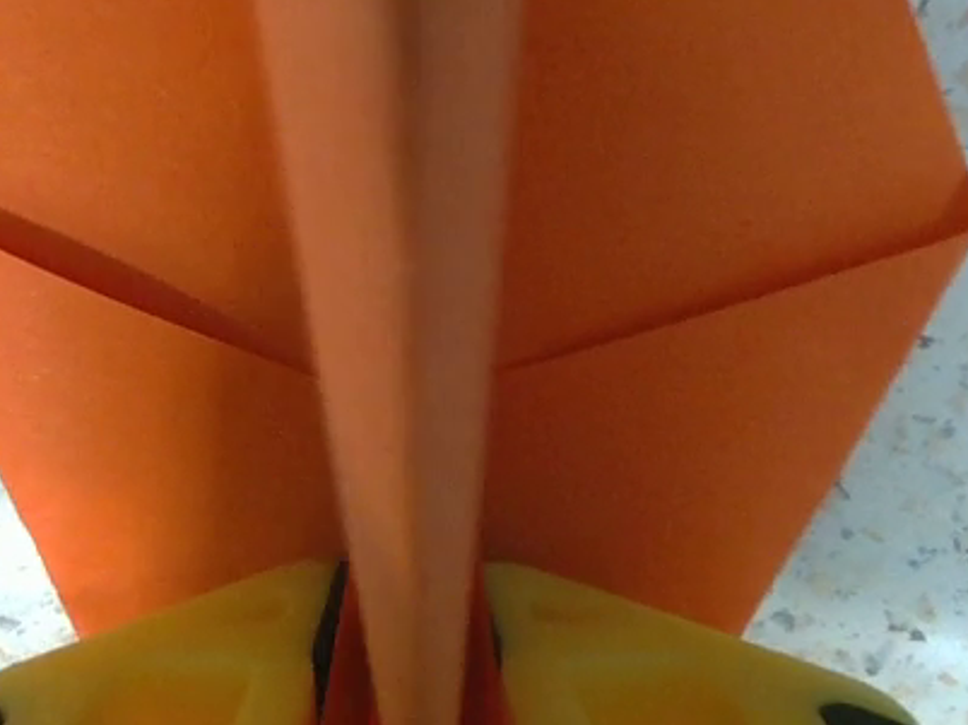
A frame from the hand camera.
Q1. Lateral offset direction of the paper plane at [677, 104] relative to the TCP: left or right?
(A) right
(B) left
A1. A

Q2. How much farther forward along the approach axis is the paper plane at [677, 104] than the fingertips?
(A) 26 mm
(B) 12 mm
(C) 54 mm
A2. B

